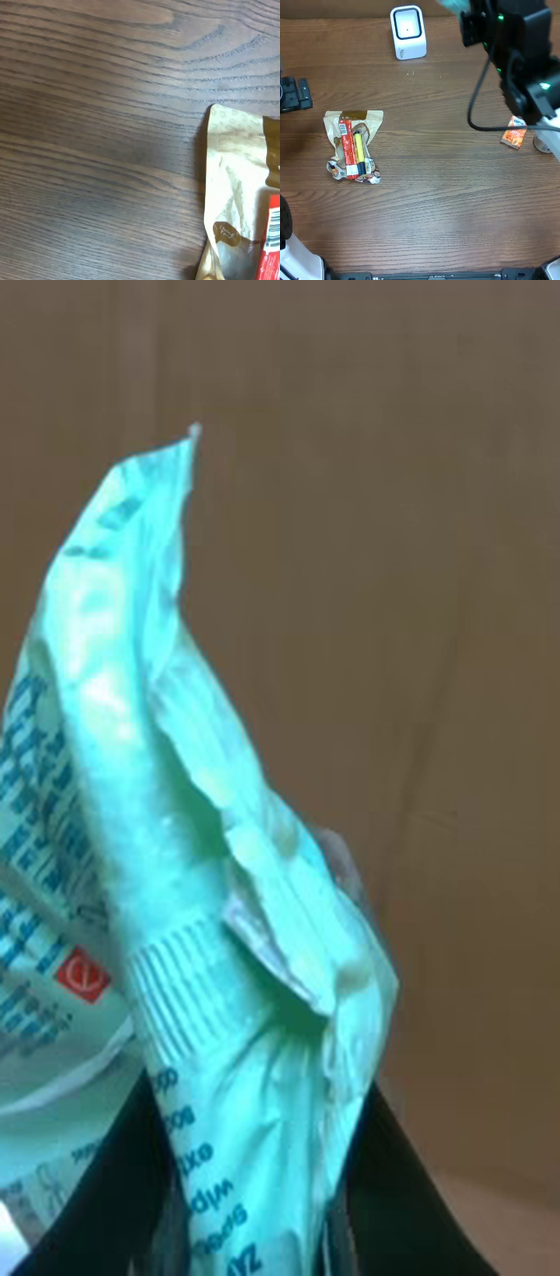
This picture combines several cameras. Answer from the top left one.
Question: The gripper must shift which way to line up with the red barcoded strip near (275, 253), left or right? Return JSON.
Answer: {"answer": "right"}

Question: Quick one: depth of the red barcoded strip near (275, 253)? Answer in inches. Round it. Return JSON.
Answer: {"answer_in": 4}

